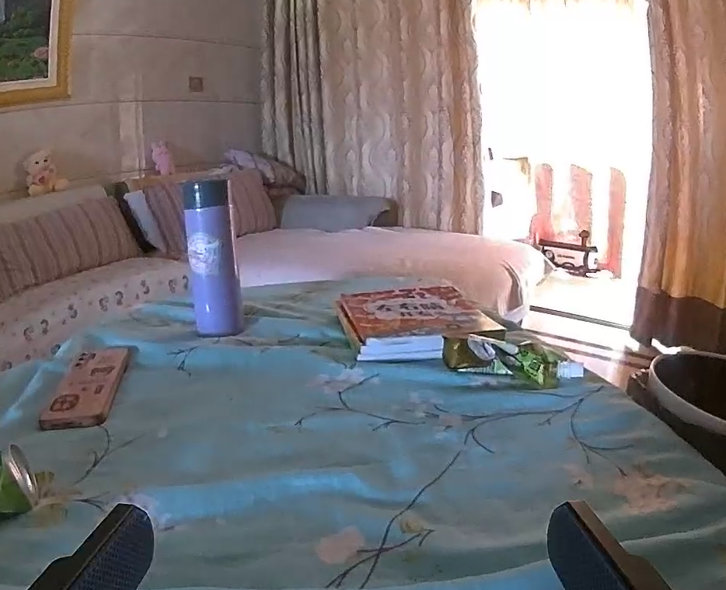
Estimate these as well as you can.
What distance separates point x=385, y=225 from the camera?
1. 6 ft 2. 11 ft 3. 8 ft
3
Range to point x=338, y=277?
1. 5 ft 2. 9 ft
1
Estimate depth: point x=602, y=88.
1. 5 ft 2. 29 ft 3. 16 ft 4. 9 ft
4
